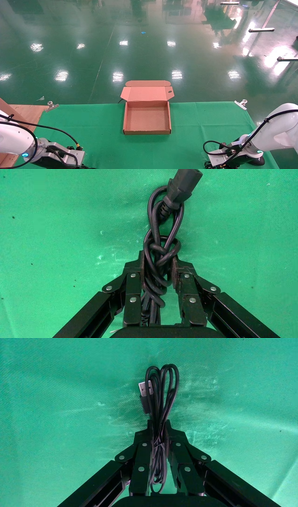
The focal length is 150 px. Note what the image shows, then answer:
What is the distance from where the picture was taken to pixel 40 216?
6.77 inches

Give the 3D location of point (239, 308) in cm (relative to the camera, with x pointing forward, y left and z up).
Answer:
(9.3, -5.5, -3.3)

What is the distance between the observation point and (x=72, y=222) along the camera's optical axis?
17.3 cm

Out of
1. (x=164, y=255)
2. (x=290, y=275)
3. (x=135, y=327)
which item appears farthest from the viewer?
(x=290, y=275)

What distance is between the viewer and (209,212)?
6.72 inches

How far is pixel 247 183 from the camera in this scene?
162 millimetres

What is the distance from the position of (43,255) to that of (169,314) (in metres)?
0.177

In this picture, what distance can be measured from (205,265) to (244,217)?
70mm

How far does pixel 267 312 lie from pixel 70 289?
269mm

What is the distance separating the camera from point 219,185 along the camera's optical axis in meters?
0.163

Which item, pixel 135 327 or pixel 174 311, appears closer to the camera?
pixel 135 327

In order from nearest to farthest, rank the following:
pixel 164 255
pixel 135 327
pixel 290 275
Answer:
pixel 135 327, pixel 164 255, pixel 290 275

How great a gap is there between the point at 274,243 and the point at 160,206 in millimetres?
146

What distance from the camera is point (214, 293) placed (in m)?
0.106

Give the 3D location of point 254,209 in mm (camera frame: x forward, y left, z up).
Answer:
(170, -118, 52)

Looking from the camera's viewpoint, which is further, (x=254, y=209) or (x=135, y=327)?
(x=254, y=209)

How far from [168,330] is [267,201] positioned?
18.2 cm

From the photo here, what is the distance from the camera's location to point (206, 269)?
0.190m

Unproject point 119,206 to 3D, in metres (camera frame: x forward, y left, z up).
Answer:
(0.169, 0.033, 0.054)

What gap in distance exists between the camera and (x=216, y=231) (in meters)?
0.177

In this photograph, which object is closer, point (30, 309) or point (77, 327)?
point (77, 327)

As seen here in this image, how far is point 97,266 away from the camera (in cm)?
18.9

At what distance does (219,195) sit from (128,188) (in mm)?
99
